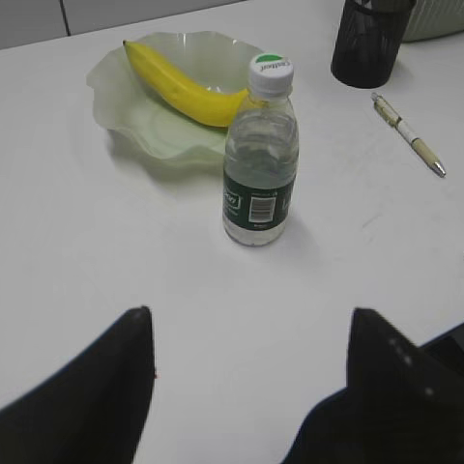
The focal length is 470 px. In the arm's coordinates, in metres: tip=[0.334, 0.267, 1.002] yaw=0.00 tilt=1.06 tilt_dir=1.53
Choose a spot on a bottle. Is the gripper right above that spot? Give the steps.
Bottle: pixel (260, 164)
Where the gripper would land: below the image
Gap right in the image ≈ 0.022 m
Gap up in the image ≈ 0.208 m
Image right, in the arm's axes = (cos(yaw), sin(yaw)) = (cos(0.00), sin(0.00)) = (1.000, 0.000)
Image up, in the arm's axes = (-sin(yaw), cos(yaw)) = (0.000, 1.000)
Move = gap right * image right + gap up * image up = 0.022 * (1.000, 0.000) + 0.208 * (0.000, 1.000) = (0.022, 0.208) m
New position = tip + move = (0.334, 0.267) + (0.022, 0.208) = (0.356, 0.475) m
Length of the move = sqrt(0.022^2 + 0.208^2) = 0.209 m
Lined up (within 0.02 m)? 0.209 >= 0.02, so no
